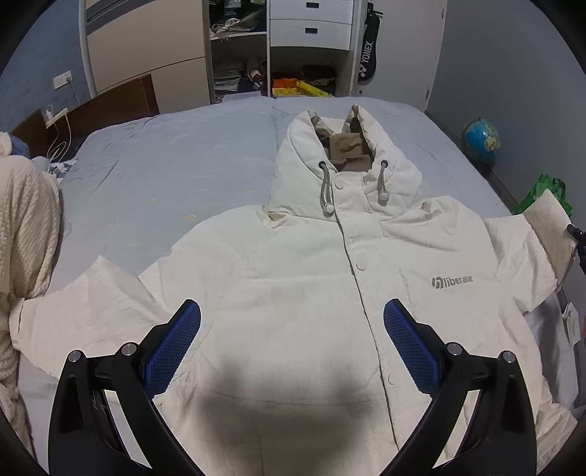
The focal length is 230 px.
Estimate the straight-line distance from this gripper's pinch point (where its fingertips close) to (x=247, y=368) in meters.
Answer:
0.127

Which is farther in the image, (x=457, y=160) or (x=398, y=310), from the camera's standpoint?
(x=457, y=160)

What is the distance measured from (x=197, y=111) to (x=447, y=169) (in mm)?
846

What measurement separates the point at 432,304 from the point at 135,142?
88.3 cm

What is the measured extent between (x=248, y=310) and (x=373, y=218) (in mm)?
211

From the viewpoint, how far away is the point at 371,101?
73.3 centimetres

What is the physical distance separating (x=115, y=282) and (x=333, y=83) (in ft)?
5.887

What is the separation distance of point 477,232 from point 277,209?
0.362 metres

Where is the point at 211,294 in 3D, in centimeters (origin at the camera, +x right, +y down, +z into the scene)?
(-9.4, 6.4, 24.3)

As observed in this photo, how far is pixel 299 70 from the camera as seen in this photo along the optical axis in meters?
1.449

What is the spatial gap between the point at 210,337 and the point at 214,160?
393 mm

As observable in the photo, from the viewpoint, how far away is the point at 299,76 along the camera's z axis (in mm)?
1411

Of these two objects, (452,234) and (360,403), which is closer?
(360,403)

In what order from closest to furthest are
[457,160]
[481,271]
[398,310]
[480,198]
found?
[398,310] < [481,271] < [480,198] < [457,160]

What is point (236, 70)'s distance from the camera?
1.277 metres

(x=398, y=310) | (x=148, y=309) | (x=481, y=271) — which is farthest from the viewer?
(x=481, y=271)

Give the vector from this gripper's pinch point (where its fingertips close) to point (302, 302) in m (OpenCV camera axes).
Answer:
(0.011, 0.037, 0.120)

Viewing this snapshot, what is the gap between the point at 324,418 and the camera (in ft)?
0.549

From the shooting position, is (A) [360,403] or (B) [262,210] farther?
(B) [262,210]

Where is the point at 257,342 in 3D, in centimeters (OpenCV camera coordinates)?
(-3.7, 10.9, 21.8)

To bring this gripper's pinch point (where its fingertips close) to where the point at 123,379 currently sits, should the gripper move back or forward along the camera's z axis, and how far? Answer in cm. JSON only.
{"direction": "back", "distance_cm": 8.6}

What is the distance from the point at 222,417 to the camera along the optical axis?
15.6 centimetres

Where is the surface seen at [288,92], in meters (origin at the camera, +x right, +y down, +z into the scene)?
(-0.026, -1.020, 1.318)

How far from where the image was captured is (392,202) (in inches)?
12.33

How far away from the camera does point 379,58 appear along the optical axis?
53.32 inches

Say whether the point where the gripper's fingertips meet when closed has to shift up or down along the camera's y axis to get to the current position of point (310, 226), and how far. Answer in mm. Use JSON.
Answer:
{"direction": "up", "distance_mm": 53}

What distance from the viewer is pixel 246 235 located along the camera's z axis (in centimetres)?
29.4
